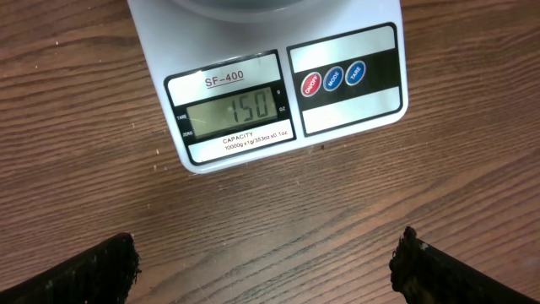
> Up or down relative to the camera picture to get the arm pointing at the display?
Up
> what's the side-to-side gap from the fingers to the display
2.8cm left
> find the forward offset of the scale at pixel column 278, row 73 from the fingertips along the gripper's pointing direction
~9.6cm
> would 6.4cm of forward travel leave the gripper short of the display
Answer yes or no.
Yes
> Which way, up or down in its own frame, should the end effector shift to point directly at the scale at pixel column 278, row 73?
Up
